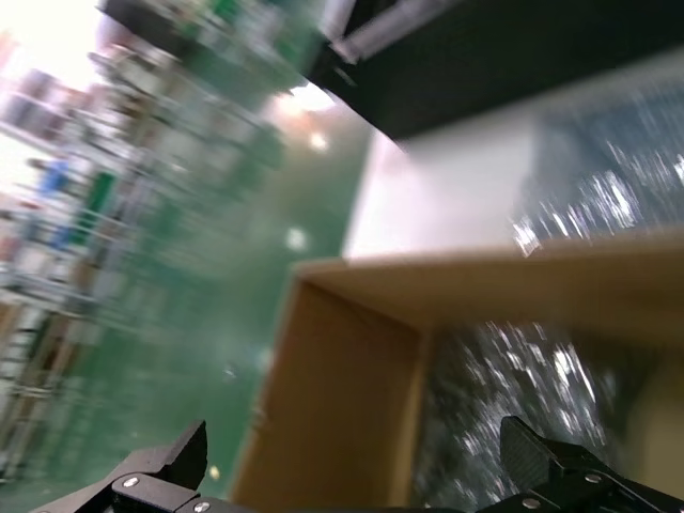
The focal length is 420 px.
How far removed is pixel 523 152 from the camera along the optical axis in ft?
1.300

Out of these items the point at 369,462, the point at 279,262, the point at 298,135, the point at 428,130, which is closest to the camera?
the point at 369,462

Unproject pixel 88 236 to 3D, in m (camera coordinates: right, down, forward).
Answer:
(-3.177, -0.225, 5.269)

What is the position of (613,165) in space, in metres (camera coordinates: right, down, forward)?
(0.210, -0.068, 0.317)

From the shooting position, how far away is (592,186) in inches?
12.71

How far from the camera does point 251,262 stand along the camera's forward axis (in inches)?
105.48

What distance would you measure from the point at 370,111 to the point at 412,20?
0.142 m

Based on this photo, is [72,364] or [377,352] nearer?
[377,352]

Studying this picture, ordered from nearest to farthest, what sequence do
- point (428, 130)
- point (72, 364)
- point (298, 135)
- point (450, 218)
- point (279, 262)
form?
point (450, 218)
point (428, 130)
point (279, 262)
point (298, 135)
point (72, 364)

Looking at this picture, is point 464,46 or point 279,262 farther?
point 279,262

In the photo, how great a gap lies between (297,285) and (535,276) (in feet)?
0.552

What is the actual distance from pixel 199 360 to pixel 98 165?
3.875 meters

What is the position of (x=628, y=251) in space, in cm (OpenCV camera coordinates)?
(11.0, -0.1, 15.8)

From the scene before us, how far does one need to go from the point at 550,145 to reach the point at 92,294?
6068mm

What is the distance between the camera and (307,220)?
236.8cm

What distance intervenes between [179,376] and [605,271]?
9.938ft

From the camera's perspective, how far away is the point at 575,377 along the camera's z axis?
0.278m

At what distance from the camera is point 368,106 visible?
491mm

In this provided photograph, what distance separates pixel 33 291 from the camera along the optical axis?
503.1 cm

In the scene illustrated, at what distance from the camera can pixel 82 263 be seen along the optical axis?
5.246 meters

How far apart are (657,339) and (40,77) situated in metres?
6.544

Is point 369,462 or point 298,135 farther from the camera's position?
point 298,135

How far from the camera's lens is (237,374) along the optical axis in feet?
7.533
